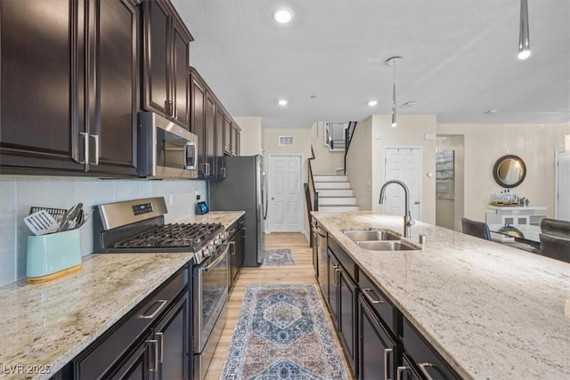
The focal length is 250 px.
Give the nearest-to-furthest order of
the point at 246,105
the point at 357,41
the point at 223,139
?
1. the point at 357,41
2. the point at 223,139
3. the point at 246,105

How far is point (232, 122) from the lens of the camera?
4.39m

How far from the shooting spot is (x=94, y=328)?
2.45 ft

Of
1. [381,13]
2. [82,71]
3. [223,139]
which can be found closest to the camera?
[82,71]

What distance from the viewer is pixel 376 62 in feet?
9.89

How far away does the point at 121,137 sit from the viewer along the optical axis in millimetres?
1308

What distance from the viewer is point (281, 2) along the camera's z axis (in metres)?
1.98

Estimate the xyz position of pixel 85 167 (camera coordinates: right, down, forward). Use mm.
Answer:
(-843, -94, 1052)

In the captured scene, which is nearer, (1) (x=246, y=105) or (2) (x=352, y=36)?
(2) (x=352, y=36)

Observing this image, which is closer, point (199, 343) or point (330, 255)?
point (199, 343)

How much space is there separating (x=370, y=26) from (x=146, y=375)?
2.95 m

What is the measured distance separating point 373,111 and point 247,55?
3.17m

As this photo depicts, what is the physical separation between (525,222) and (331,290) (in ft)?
18.7

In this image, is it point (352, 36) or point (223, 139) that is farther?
point (223, 139)

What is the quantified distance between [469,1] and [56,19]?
106 inches

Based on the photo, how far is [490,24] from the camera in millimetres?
2295

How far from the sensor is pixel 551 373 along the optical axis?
1.81 feet

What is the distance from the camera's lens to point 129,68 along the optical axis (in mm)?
1370

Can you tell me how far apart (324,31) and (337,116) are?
3123 mm

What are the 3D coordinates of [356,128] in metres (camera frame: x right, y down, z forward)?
(1.84, -1.58, 6.42)

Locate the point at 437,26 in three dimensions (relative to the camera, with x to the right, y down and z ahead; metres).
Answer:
(1.42, -1.52, 2.32)

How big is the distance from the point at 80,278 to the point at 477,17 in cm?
342

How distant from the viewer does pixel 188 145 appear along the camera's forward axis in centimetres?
201
